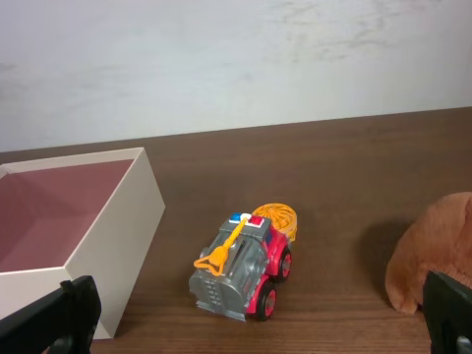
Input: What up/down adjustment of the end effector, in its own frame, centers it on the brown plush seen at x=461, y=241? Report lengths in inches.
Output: down 2.4 inches
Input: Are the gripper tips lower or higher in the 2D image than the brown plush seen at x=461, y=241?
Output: lower
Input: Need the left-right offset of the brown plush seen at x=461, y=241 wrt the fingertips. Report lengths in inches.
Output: right 5.7 inches
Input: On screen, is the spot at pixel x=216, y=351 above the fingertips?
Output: no
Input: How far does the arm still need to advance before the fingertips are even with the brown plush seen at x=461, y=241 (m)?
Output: approx. 0.110 meters
